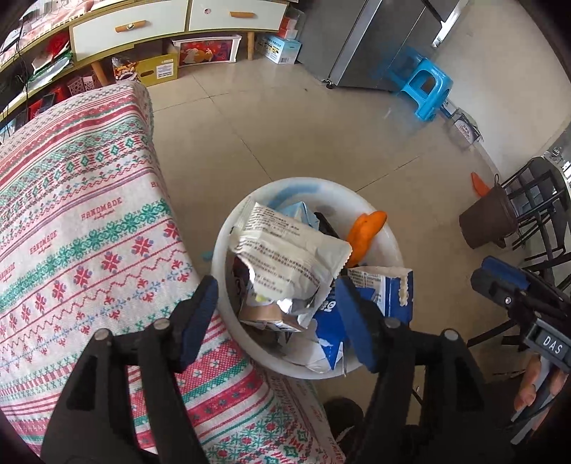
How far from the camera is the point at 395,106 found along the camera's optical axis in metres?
1.191

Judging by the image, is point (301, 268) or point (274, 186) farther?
point (274, 186)

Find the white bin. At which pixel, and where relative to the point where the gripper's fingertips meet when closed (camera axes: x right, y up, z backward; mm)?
(388, 246), offset (120, 12, -81)

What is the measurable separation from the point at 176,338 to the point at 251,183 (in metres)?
0.537

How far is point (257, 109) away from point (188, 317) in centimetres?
80.8

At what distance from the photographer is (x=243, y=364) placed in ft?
0.416

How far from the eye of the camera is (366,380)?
42.6 centimetres

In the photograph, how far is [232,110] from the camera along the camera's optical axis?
69.9 centimetres

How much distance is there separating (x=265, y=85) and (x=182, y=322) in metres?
1.009

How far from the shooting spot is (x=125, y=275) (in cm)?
12.6

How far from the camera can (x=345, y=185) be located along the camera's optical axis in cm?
67.3

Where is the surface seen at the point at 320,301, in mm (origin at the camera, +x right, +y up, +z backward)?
(34, -59, -159)

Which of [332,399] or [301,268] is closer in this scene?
[301,268]

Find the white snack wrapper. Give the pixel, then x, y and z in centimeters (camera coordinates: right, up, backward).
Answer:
(289, 253), at (0.9, -2.1, -15.5)

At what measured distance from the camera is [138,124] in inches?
7.65

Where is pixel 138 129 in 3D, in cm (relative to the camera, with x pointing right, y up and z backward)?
(-15.1, 10.5, -19.1)

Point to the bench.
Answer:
(82, 228)

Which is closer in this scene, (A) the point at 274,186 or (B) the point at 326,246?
(B) the point at 326,246

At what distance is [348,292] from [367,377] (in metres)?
0.537

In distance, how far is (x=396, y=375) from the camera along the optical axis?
0.046 metres
